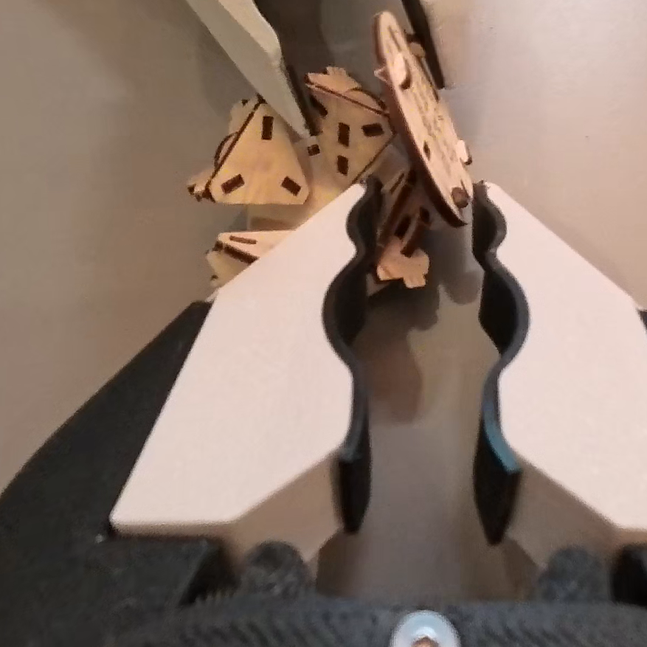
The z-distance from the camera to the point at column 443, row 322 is 16.3 centimeters.
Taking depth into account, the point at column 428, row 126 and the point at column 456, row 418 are 7.6 centimeters apart.
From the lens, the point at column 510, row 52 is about 17.0 centimeters away.
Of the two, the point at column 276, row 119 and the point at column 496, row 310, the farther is the point at column 276, row 119.
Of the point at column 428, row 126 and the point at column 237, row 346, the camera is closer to the point at column 237, row 346.
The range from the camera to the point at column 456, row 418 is 15.8 centimeters.
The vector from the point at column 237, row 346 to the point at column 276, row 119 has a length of 8.5 centimeters.
